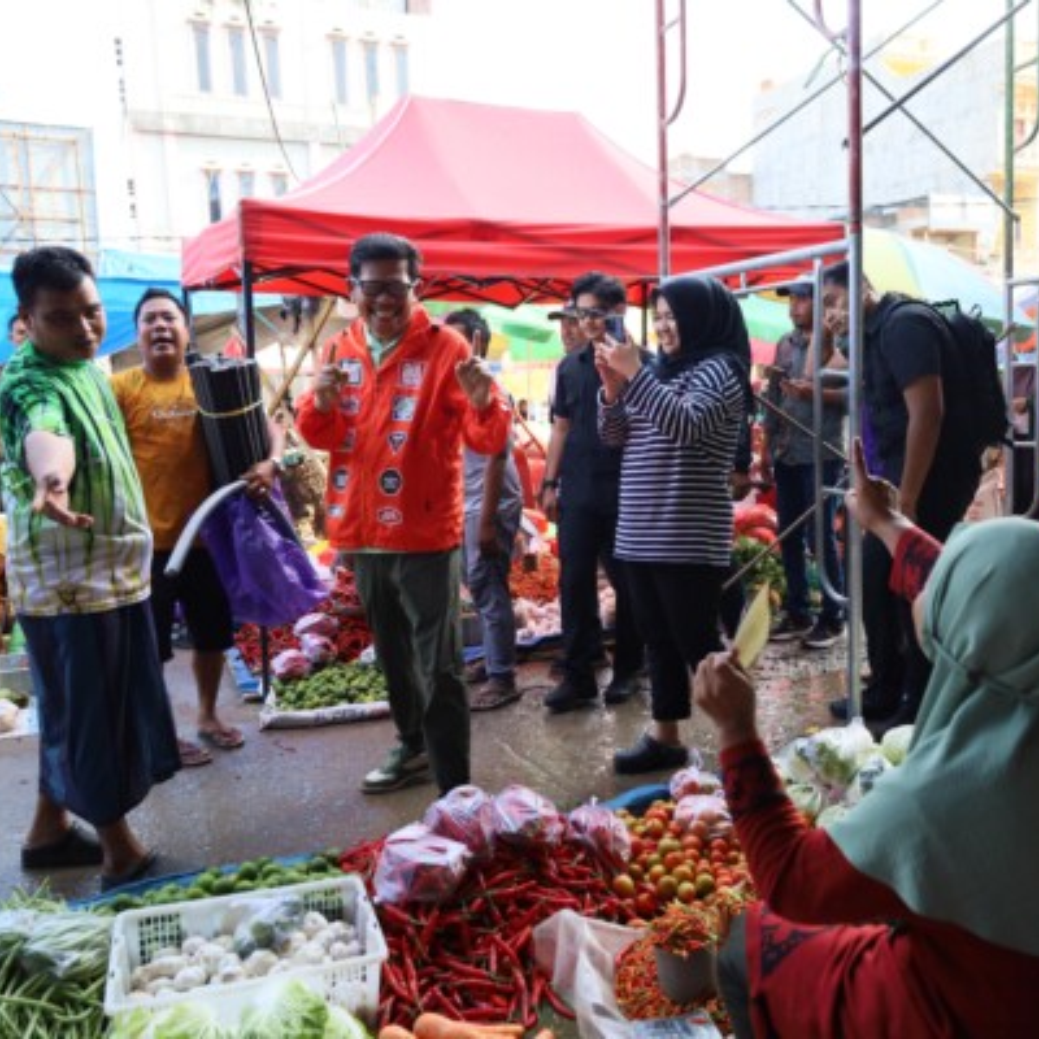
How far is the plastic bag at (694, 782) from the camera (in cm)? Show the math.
Edges: (668, 787), (718, 778)
True size ≈ 18.1 cm
Apparent size = √((718 − 668)² + (787 − 778)²) = 51 px
Focal length ≈ 1060 px
Distance from the camera = focal length × true size / apparent size = 1060 × 18.1 / 51 = 376.2 cm
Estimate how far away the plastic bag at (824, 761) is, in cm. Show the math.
Edges: (781, 755), (878, 755)
True size ≈ 32.0 cm
Apparent size = 878 − 781 = 97 px
Distance from the camera = focal length × true size / apparent size = 1060 × 32.0 / 97 = 349.7 cm
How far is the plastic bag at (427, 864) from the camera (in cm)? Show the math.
Edges: (374, 864), (470, 864)
True size ≈ 27.1 cm
Apparent size = 470 − 374 = 96 px
Distance from the camera = focal length × true size / apparent size = 1060 × 27.1 / 96 = 299.2 cm
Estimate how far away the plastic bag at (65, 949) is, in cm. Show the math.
Edges: (20, 947), (109, 947)
True size ≈ 22.4 cm
Apparent size = 109 − 20 = 89 px
Distance from the camera = focal length × true size / apparent size = 1060 × 22.4 / 89 = 266.8 cm
